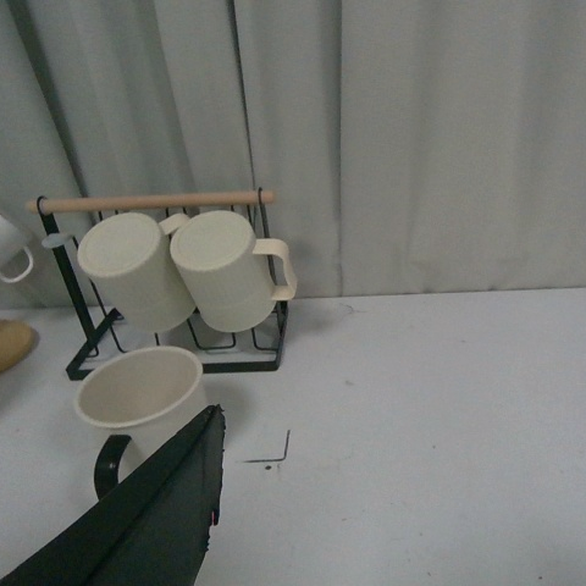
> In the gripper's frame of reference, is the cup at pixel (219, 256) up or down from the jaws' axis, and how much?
4.4 inches down
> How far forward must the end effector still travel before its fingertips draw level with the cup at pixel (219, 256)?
12.2 inches
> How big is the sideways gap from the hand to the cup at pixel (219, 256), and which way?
5.3 inches left
